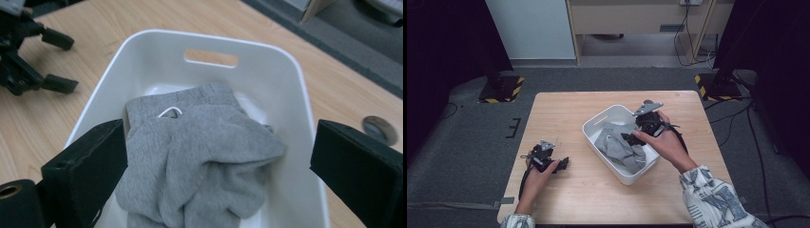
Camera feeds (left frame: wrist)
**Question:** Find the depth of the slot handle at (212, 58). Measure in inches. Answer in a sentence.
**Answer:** The distance from the camera to the slot handle at (212, 58) is 14.1 in.

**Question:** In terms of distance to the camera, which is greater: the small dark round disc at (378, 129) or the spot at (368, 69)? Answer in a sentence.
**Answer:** As for the small dark round disc at (378, 129) and the spot at (368, 69), the farther away is the spot at (368, 69).

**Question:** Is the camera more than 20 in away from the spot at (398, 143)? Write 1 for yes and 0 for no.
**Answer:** 0

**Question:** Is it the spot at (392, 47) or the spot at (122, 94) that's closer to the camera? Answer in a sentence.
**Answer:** Comparing the spot at (392, 47) and the spot at (122, 94), the smaller distance from the camera belongs to the spot at (122, 94).

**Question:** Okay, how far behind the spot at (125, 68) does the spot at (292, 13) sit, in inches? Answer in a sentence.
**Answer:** Subtracting the depth of the spot at (125, 68) from that of the spot at (292, 13) gives 46.7 in.

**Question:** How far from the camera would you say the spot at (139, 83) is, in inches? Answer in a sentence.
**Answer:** From the lens, the spot at (139, 83) is about 11.3 in away.

